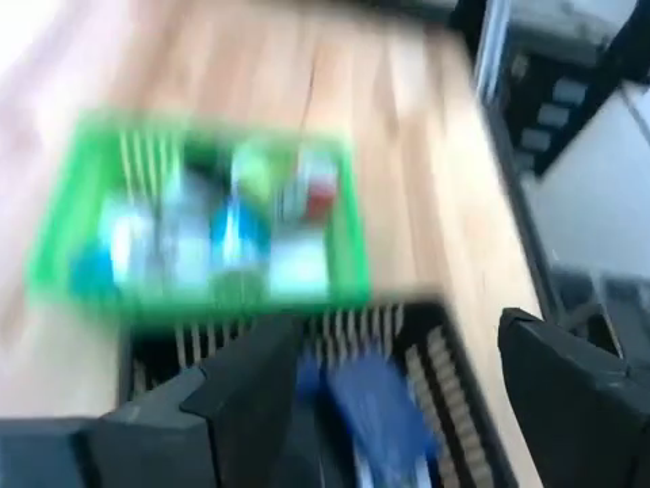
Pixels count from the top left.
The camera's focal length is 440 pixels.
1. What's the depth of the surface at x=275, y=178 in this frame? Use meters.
0.239 m.
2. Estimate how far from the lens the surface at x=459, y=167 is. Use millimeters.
384 mm.
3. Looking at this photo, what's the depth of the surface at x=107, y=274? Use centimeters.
It's about 20.7 cm away.
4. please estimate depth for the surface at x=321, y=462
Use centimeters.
Roughly 20.2 cm from the viewpoint.
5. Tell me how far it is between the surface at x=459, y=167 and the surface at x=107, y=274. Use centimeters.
Roughly 29.3 cm in a straight line.
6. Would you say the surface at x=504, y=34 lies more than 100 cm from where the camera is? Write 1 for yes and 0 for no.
0
